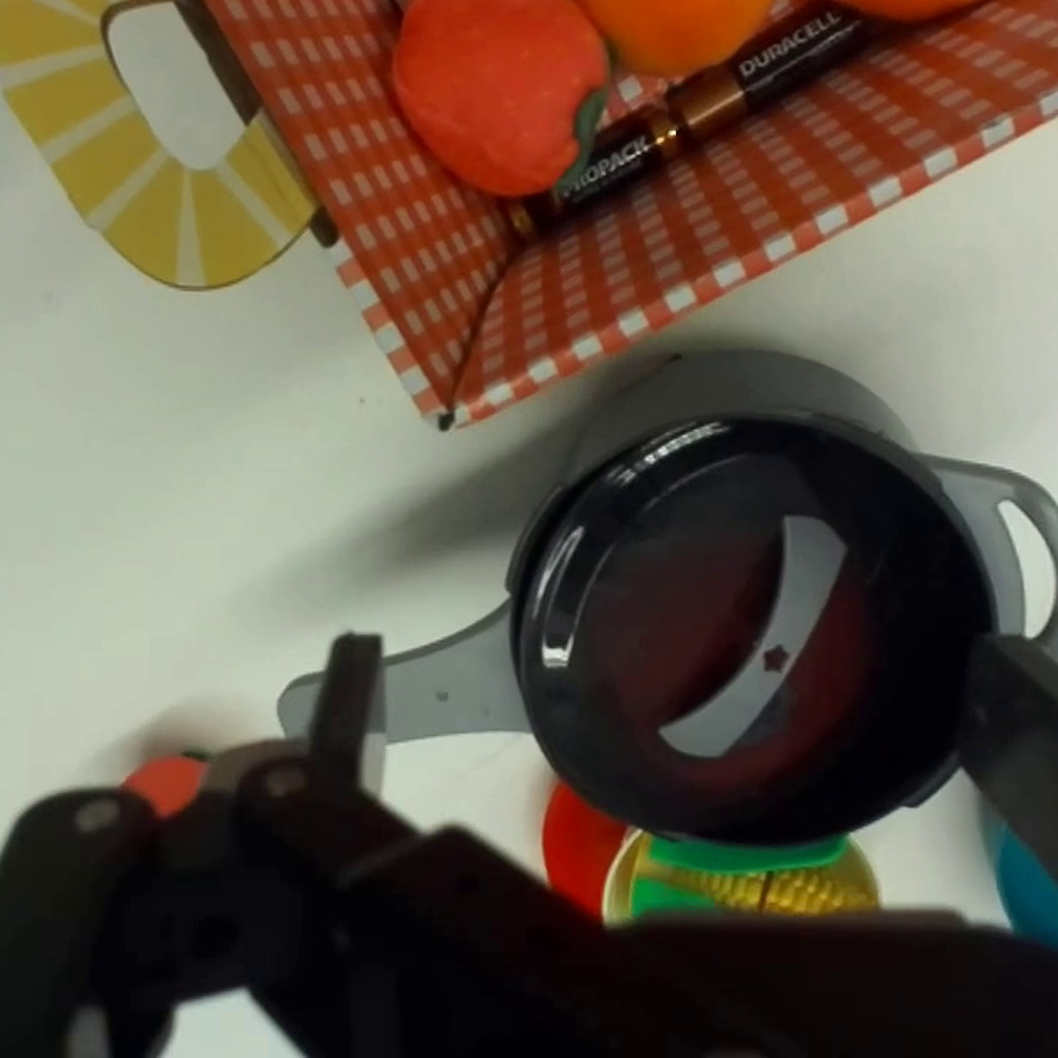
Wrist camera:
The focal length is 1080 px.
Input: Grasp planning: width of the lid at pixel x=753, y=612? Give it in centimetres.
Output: Roughly 11 cm
